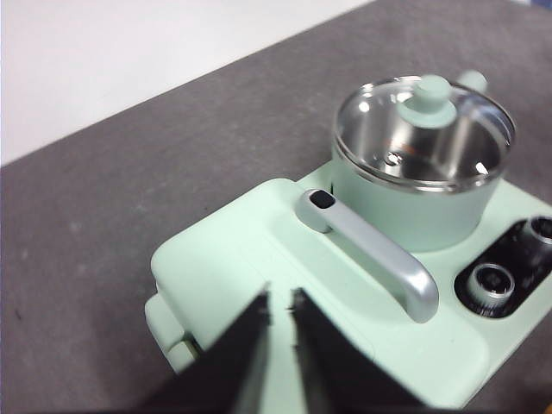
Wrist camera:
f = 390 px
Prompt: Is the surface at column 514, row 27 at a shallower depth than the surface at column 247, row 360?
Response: nope

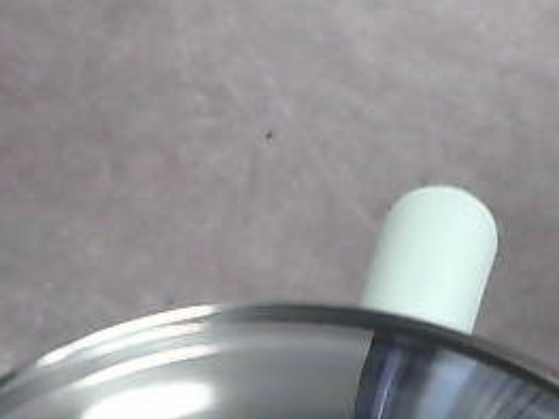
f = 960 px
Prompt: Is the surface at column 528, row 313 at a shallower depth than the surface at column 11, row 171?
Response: yep

